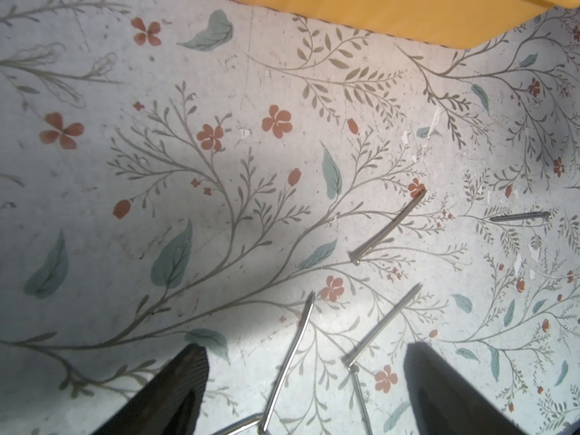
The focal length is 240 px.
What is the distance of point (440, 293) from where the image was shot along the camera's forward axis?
0.173 metres

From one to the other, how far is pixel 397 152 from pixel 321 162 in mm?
57

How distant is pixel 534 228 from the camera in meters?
0.207

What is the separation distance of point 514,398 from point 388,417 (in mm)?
139

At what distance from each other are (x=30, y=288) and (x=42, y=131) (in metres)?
0.059

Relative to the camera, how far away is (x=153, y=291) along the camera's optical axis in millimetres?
117

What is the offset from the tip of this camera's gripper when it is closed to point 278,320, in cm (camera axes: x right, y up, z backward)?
(-1.2, -0.3, -4.0)

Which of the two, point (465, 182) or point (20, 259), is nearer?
point (20, 259)

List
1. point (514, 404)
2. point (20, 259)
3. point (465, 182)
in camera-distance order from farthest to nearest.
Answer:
point (514, 404) → point (465, 182) → point (20, 259)

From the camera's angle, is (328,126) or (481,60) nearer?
(328,126)

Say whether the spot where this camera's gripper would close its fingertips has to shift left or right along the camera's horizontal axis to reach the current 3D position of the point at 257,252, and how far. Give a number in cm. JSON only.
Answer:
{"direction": "left", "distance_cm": 2.3}

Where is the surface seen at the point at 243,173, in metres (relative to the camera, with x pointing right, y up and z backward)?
(-0.024, 0.021, -0.128)

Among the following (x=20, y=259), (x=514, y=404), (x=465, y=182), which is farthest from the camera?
(x=514, y=404)

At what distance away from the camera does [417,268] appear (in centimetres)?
16.5

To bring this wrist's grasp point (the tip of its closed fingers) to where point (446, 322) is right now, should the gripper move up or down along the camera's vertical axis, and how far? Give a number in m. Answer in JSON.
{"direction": "down", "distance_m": 0.023}

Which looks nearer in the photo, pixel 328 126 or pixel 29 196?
pixel 29 196

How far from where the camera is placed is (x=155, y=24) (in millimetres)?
115

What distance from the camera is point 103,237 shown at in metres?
0.110

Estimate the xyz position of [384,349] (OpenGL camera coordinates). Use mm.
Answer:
(62, -82, -158)

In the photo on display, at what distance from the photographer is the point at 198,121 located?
0.397 ft

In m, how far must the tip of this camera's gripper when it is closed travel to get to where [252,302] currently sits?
0.044

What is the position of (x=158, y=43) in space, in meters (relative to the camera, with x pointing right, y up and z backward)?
(-0.060, 0.075, -0.115)

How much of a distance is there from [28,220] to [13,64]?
57 mm

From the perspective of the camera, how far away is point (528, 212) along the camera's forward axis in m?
0.204

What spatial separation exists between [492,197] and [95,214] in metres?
0.259

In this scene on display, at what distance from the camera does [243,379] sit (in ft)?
0.427

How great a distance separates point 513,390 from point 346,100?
0.880 feet
